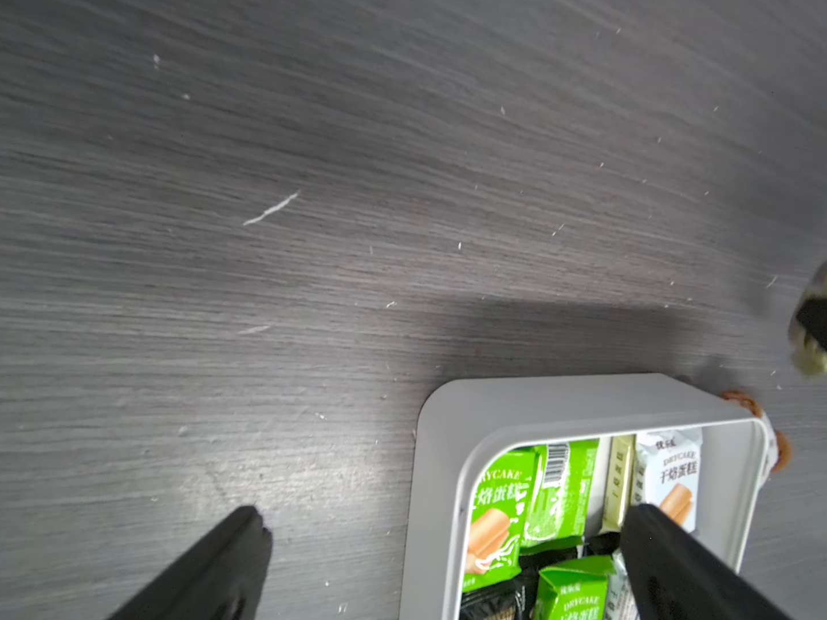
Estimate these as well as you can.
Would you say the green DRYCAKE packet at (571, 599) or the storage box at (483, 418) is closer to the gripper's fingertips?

the storage box

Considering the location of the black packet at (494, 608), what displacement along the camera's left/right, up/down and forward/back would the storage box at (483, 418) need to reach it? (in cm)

0.9 cm right, 9.4 cm down, 2.8 cm forward

